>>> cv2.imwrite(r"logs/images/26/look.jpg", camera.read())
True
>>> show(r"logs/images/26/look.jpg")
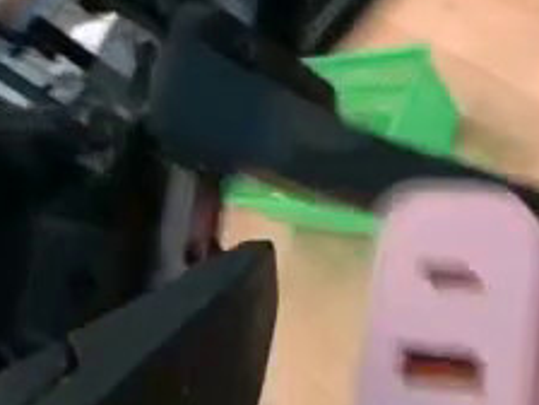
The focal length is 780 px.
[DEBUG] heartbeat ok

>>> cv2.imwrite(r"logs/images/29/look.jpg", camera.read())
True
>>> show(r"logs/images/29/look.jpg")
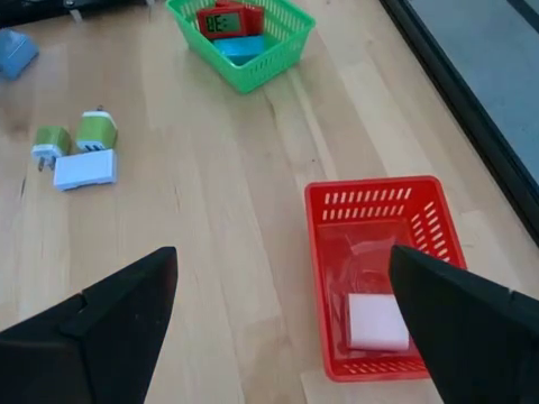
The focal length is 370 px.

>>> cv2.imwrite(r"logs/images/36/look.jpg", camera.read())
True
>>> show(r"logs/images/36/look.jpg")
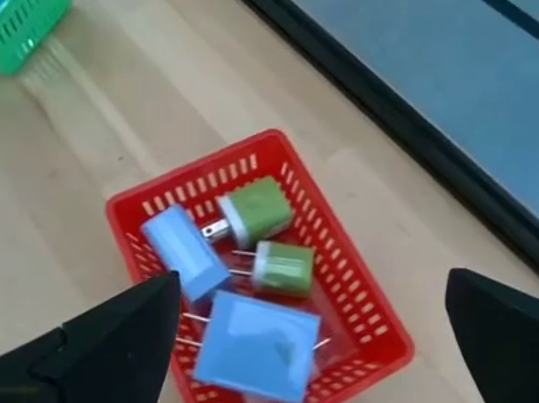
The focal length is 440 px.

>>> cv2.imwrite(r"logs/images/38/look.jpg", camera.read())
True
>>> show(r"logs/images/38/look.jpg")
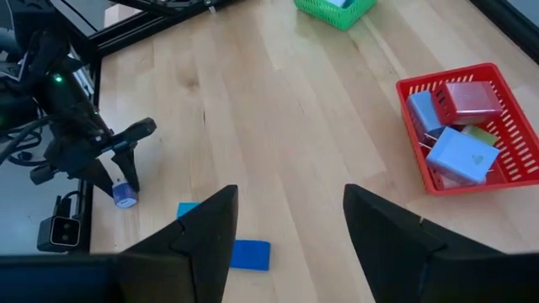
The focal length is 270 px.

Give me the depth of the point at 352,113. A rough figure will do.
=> Its depth is about 41 centimeters.
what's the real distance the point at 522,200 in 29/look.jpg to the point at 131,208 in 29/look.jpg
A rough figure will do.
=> My estimate is 38 centimeters.
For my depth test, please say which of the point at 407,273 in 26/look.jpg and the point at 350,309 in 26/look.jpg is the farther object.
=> the point at 350,309 in 26/look.jpg
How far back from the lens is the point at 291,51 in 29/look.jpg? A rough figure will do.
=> Around 42 centimeters.
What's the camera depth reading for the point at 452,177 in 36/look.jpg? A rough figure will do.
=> 31 centimeters, roughly.
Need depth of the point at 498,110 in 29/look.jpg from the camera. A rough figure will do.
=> 146 centimeters or so.
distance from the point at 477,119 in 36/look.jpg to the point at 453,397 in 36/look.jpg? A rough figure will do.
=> approx 127 centimeters
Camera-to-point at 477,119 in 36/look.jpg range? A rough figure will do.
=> The depth is 136 centimeters.
